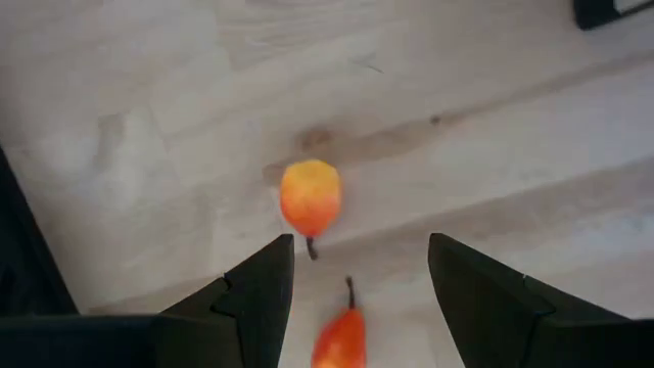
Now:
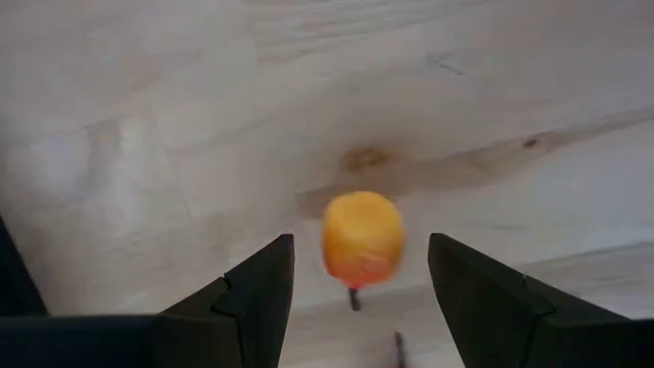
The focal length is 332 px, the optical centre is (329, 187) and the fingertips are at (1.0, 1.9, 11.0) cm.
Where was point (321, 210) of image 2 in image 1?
[280, 177]
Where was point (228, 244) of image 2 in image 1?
[211, 209]
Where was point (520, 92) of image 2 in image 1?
[424, 83]
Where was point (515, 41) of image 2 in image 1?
[419, 46]
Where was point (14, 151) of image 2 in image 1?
[35, 141]
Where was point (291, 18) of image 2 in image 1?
[254, 32]
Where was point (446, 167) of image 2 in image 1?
[374, 140]
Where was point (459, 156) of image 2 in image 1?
[383, 132]
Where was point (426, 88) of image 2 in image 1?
[356, 82]
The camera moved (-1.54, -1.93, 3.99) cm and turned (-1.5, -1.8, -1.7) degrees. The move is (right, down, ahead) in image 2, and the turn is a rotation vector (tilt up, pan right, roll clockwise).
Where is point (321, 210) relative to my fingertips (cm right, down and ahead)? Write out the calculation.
Same point in image 1: (280, 177)
Lens distortion: small
Corrected for the turn = (280, 177) rotated by (1.5, 1.8, 1.7) degrees = (291, 167)
Disparity in y = 167 - 210 = -43 px
Pixels from centre = 167 - 187 = -20 px
Depth = (focal length * move down - pixels from centre * move ahead) / disparity = (332 * (-1.93) - (-20) * 3.99) / (-43) = (-640.76 - (-79.8)) / (-43) = -560.96 / (-43) = 13.0 cm
Right of the camera = (x - centre x) * depth / focal length = (321 - 329) * 13.0 / 332 = -0.3 cm
Down from the camera = (y - centre y) * depth / focal length = (210 - 187) * 13.0 / 332 = 0.9 cm
Offset = (right, down, depth) - fingertips = (-0.3, 0.9, 13.0) - (1.0, 1.9, 11.0) = (-1.3, -1.0, 2.0) cm
If I closed now, would that point be between the fingertips? no
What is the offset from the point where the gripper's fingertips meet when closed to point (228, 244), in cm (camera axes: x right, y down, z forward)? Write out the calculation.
Same point in image 1: (211, 209)
Lens distortion: small
Corrected for the turn = (211, 209) rotated by (1.5, 1.8, 1.7) degrees = (222, 197)
Disparity in y = 197 - 244 = -47 px
Pixels from centre = 197 - 187 = 10 px
Depth = (focal length * move down - pixels from centre * move ahead) / disparity = (332 * (-1.93) - 10 * 3.99) / (-47) = (-640.76 - 39.9) / (-47) = -680.66 / (-47) = 14.5 cm
Right of the camera = (x - centre x) * depth / focal length = (228 - 329) * 14.5 / 332 = -4.4 cm
Down from the camera = (y - centre y) * depth / focal length = (244 - 187) * 14.5 / 332 = 2.5 cm
Offset = (right, down, depth) - fingertips = (-4.4, 2.5, 14.5) - (1.0, 1.9, 11.0) = (-5.4, 0.6, 3.5) cm
If I closed now, would that point be between the fingertips? no
